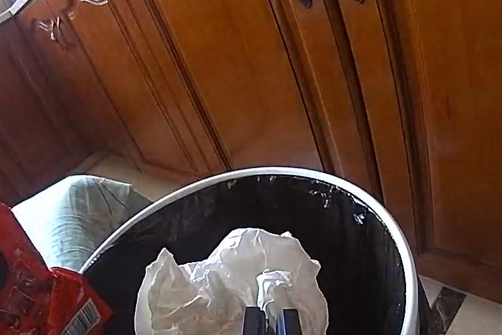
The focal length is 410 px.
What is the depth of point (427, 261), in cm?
64.9
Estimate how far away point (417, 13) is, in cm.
37.4
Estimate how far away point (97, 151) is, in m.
1.522
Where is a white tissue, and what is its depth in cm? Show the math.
Pixel: (191, 307)
Edges: (139, 291), (327, 318)
Apparent span = sqrt((327 - 139)**2 + (318 - 291)**2) = 190 px
True span ~ 6.7 cm
Depth = focal length * true span / apparent span = 410 * 6.7 / 190 = 14.5 cm
